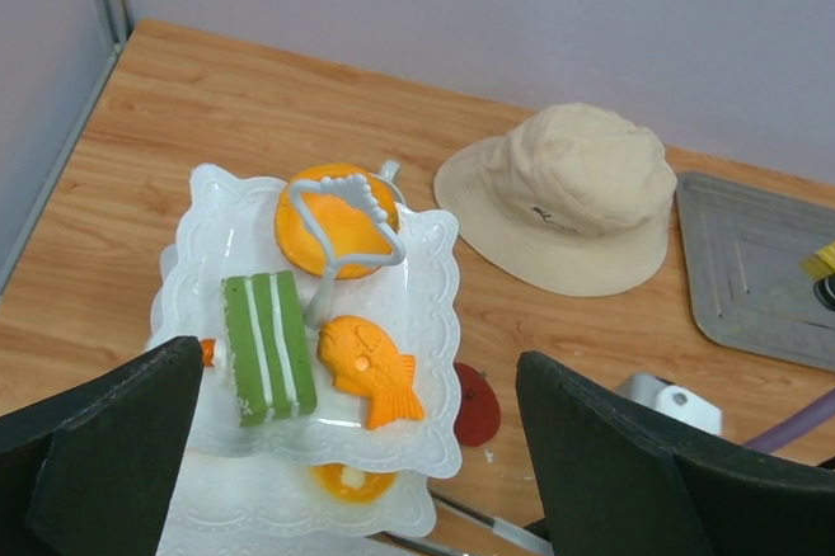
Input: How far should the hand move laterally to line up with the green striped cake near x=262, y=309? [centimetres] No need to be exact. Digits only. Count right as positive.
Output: -4
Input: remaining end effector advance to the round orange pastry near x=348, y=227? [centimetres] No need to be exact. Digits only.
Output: 11
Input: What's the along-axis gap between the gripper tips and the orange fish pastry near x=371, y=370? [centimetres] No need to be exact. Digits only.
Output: 5
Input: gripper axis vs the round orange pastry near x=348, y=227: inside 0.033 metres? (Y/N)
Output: N
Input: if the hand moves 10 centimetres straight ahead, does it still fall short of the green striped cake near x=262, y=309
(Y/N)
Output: N
